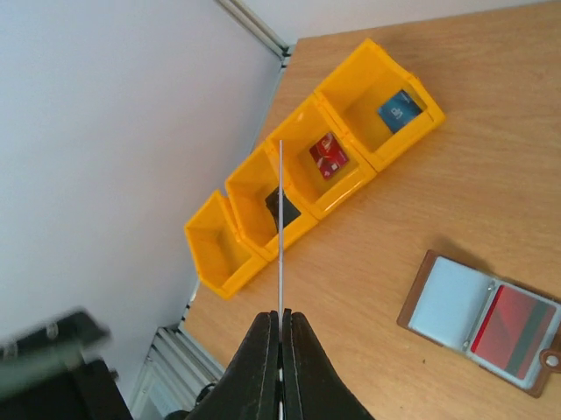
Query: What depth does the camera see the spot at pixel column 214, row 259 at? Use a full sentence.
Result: From the lens, the spot at pixel column 214, row 259 is about 69.9 centimetres away.
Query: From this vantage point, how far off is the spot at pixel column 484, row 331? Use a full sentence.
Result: From the lens, the spot at pixel column 484, row 331 is about 38.7 centimetres away.
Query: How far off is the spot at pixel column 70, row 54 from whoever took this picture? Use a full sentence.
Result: The depth at the spot at pixel column 70, row 54 is 56.1 centimetres.
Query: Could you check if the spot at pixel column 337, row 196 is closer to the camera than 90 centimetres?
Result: yes
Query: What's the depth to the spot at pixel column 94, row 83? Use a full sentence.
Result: Along the camera's viewing axis, the spot at pixel column 94, row 83 is 59.4 centimetres out.
